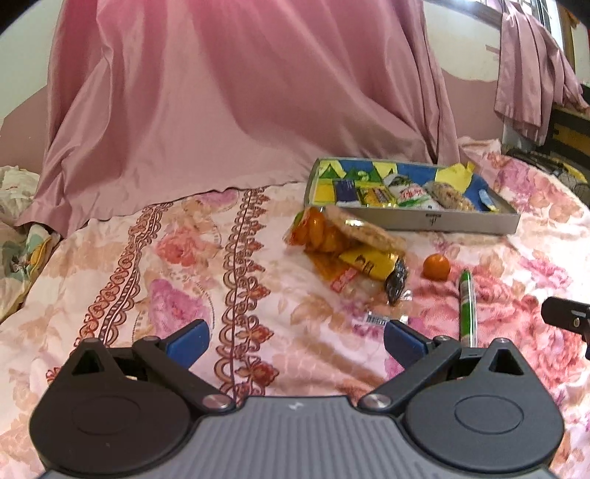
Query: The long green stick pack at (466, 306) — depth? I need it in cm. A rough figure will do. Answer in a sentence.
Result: The z-distance from the camera to the long green stick pack at (466, 306) is 25 centimetres.
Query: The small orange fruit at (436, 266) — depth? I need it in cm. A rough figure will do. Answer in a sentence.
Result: The z-distance from the camera to the small orange fruit at (436, 266) is 29 centimetres.
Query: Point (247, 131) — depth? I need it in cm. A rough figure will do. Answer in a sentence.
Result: The z-distance from the camera to point (247, 131) is 57 centimetres.
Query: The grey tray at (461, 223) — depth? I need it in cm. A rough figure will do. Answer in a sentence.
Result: The z-distance from the camera to the grey tray at (461, 223) is 35 centimetres.
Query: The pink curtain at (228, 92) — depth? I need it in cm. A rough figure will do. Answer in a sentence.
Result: The z-distance from the camera to the pink curtain at (228, 92) is 53 centimetres.
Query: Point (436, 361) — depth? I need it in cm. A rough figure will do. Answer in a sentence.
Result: The z-distance from the camera to point (436, 361) is 7 centimetres.
